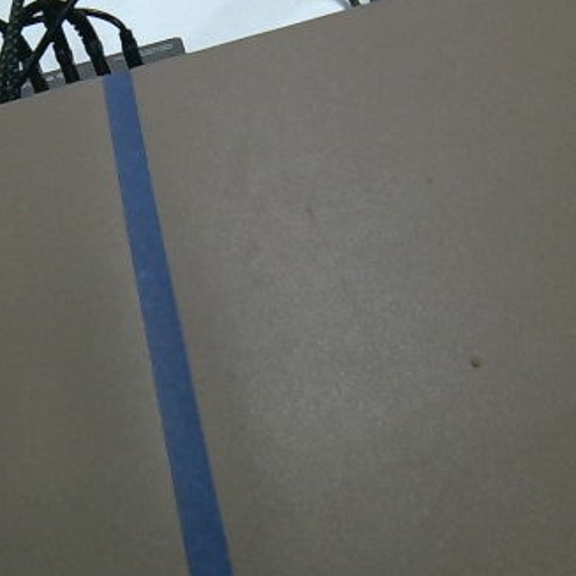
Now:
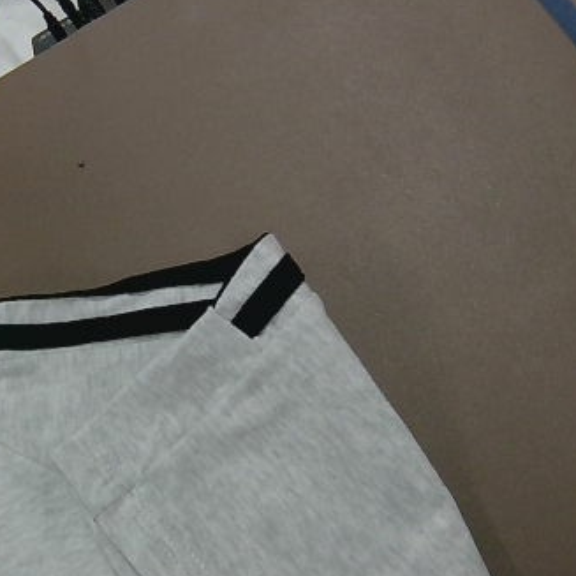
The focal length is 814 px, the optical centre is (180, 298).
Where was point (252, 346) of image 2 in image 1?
out of view
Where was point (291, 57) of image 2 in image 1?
out of view
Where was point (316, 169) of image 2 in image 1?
out of view
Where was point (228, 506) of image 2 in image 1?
out of view
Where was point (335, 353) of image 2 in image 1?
out of view
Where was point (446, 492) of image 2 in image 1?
out of view
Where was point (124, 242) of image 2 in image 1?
out of view
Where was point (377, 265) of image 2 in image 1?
out of view
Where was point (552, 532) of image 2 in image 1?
out of view
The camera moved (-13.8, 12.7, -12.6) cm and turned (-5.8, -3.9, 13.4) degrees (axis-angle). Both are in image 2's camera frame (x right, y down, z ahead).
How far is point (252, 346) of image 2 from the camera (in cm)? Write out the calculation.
Same point in image 1: out of view, so can't triangulate
Estimated depth ≈ 30.7 cm
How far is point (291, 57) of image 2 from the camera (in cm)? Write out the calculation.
Same point in image 1: out of view, so can't triangulate
Estimated depth ≈ 37.9 cm
